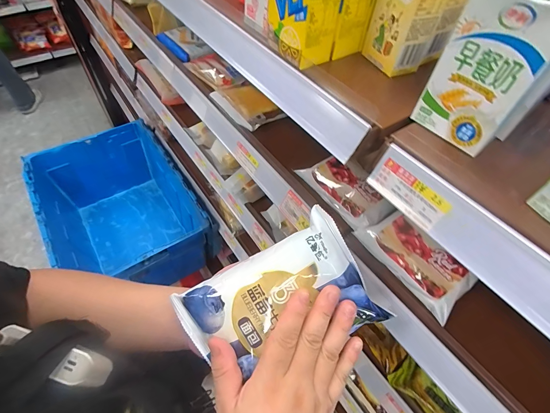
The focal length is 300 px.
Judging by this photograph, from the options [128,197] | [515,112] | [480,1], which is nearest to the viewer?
[480,1]

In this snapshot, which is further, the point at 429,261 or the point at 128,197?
the point at 128,197

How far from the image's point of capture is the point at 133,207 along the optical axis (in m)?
1.296

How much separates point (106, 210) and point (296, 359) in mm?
1267

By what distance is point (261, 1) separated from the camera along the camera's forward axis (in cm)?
34.4

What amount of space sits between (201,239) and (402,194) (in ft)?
2.457

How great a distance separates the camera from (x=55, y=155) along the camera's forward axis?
3.579 feet

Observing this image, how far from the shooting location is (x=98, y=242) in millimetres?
1184

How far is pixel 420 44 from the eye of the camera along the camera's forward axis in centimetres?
30.3

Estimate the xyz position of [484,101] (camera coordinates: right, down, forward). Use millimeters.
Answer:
(157, -78, 226)

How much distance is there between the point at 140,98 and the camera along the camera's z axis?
1.180 metres

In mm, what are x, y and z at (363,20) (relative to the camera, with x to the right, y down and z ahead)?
(94, -198, 321)

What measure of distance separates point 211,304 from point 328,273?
11.6 cm

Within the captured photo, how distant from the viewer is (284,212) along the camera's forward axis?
0.462 m

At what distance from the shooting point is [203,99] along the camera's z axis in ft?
1.880

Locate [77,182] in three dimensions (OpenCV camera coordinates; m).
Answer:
(-0.810, -0.097, 1.235)

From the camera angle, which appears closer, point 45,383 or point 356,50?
point 45,383

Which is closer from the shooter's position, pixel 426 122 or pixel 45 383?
pixel 45 383

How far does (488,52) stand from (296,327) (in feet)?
0.848

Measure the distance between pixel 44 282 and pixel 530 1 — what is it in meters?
0.506

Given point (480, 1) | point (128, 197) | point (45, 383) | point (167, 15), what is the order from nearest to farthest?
point (480, 1)
point (45, 383)
point (167, 15)
point (128, 197)

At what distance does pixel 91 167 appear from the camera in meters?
1.220

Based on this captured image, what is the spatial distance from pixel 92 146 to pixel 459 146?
4.161 feet
